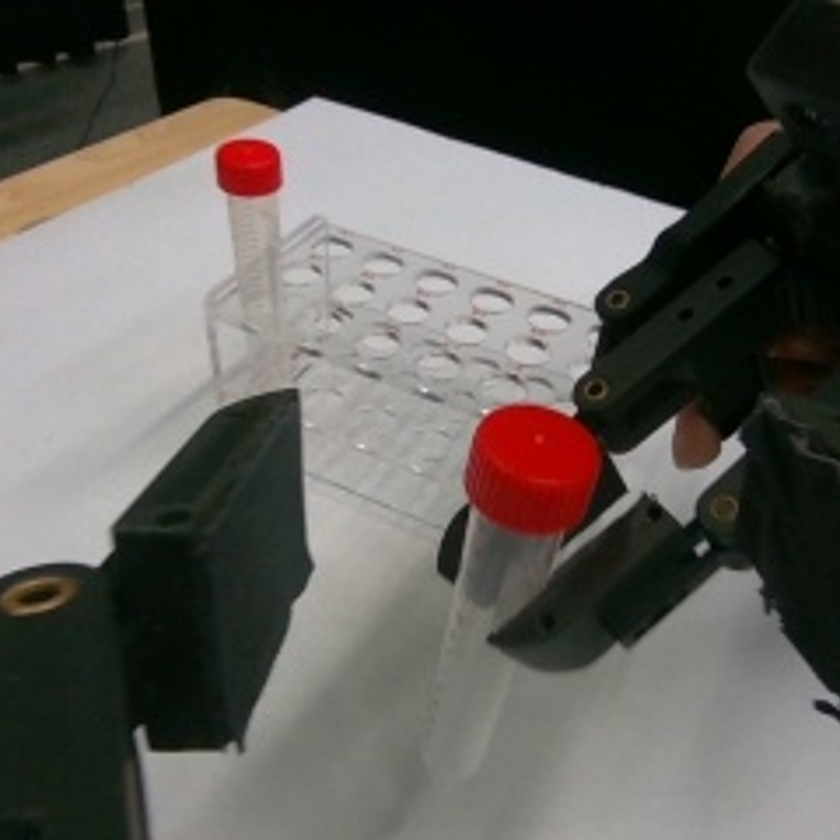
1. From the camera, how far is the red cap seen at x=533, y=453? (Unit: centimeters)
12.0
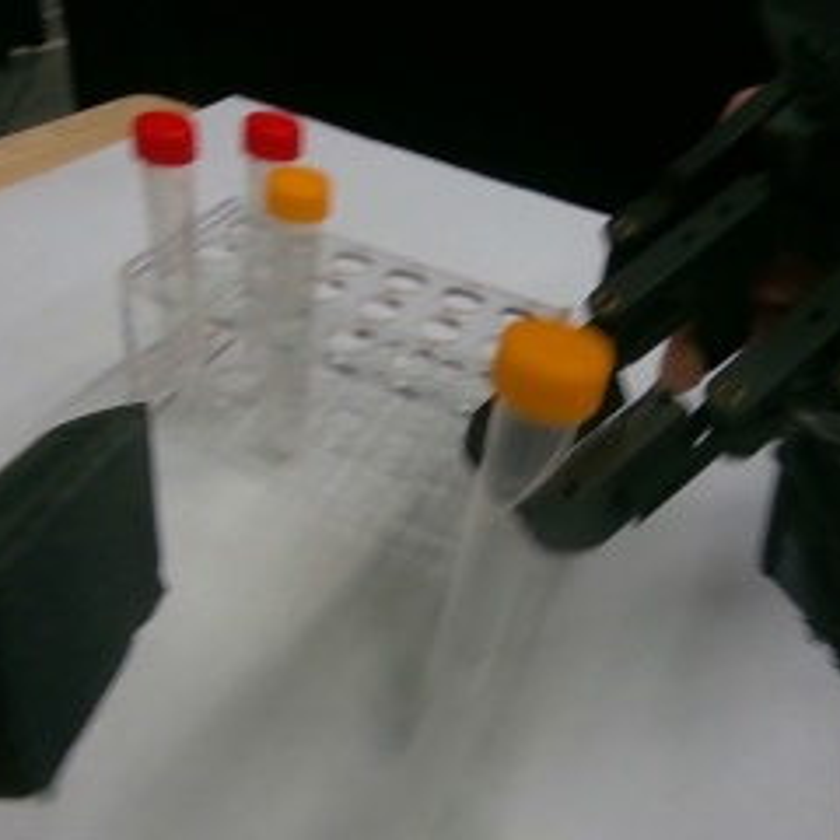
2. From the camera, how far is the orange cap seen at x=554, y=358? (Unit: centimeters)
13.6
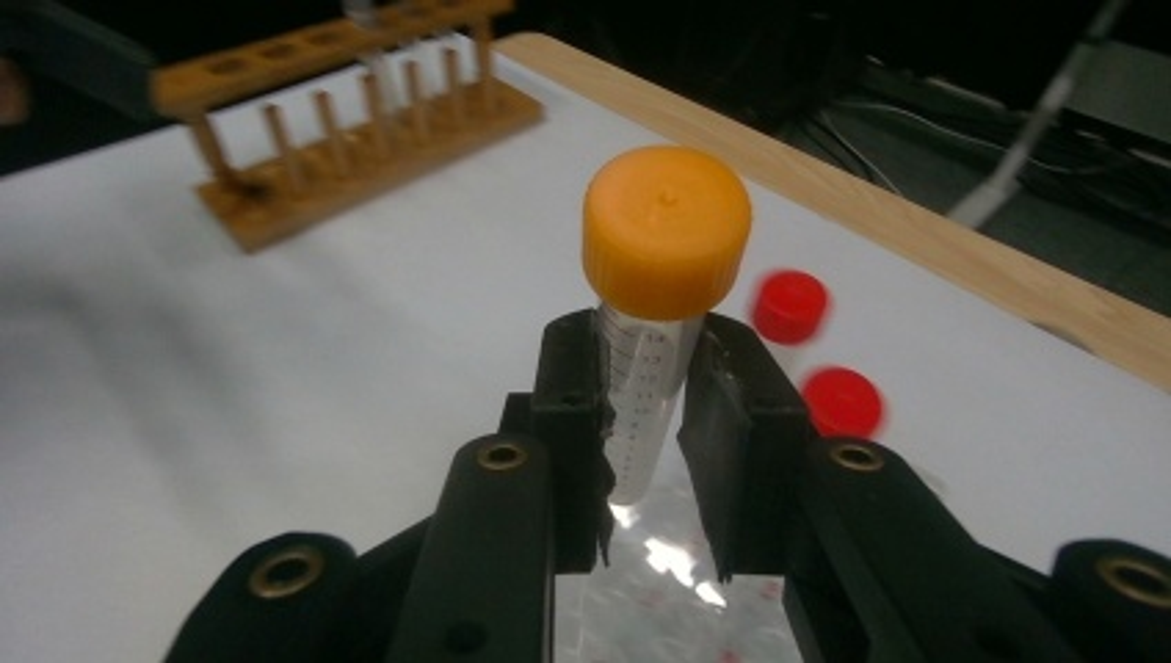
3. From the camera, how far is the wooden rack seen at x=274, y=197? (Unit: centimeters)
37.0
